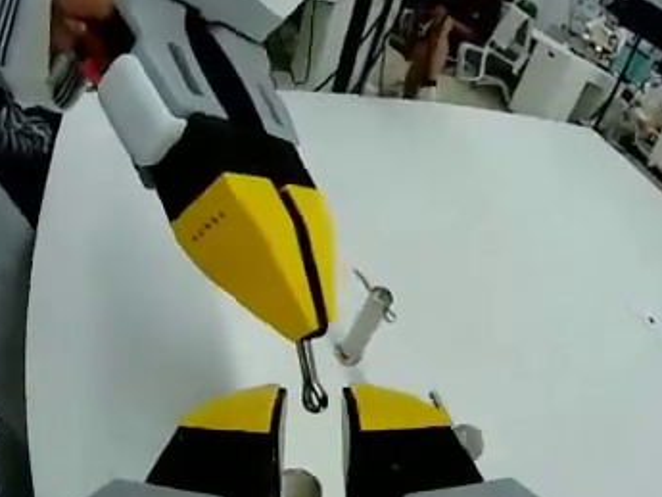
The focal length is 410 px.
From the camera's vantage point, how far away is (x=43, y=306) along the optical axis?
214 mm

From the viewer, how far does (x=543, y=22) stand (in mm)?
4382

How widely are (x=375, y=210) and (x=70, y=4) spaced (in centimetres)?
30.6

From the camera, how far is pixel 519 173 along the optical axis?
0.54 meters

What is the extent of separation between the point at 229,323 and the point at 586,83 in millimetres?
3735

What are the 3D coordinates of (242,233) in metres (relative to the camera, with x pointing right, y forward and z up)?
(-0.022, 0.101, 0.004)

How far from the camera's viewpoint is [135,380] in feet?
0.68

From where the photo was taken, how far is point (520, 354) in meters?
0.30

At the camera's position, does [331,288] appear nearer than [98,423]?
Yes

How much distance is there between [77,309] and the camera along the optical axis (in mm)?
223

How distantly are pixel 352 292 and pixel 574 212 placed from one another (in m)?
0.40

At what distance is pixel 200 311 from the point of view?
25.3cm

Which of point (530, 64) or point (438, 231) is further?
point (530, 64)

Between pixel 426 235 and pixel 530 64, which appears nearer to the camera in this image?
pixel 426 235

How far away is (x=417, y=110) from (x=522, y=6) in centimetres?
352.3

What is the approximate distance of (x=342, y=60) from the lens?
80.0cm

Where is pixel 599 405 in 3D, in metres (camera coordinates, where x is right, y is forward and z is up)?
(0.231, 0.274, -0.140)

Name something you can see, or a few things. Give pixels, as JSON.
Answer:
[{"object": "cotter pin", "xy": [311, 378]}]
